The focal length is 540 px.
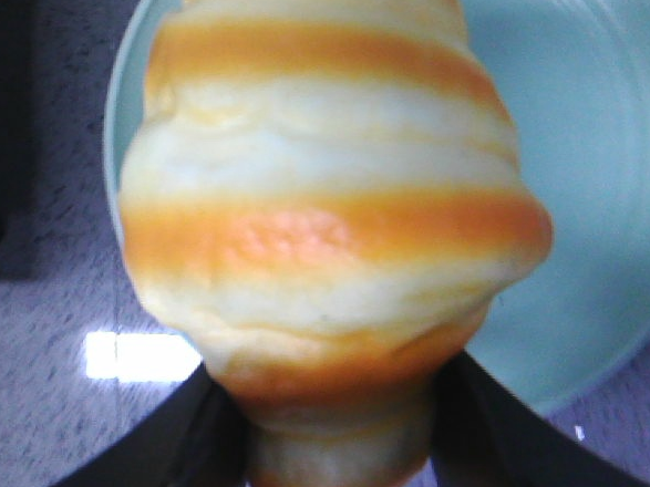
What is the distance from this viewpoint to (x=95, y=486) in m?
0.065

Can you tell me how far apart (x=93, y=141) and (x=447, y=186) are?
0.181 meters

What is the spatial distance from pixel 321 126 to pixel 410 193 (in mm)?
15

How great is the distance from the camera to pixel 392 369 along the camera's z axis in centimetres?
7.9

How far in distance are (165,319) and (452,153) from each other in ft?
0.156

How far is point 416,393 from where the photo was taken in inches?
3.60

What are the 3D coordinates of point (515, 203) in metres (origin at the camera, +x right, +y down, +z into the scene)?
(0.028, -0.006, 0.082)

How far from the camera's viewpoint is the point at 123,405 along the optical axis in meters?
0.219

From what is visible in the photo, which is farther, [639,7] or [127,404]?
[127,404]

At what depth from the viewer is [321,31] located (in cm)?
7.5

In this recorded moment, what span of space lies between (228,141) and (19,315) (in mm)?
188

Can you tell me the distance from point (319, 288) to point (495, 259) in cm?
2.6

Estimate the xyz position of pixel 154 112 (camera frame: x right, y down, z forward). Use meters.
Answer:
(-0.026, -0.020, 0.083)

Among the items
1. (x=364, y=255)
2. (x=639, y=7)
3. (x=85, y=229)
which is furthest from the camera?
(x=85, y=229)

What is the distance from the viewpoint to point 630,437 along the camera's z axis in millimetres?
204

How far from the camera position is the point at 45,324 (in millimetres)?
220

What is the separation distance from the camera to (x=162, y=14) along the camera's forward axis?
0.185 meters

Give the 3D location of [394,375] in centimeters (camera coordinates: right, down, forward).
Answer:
(1.0, 1.9, 8.0)

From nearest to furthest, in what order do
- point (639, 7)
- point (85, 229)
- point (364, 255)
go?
point (364, 255) → point (639, 7) → point (85, 229)

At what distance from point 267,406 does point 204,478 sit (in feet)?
0.059

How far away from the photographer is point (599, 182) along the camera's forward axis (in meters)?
0.192

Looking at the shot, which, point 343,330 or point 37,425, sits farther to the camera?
point 37,425
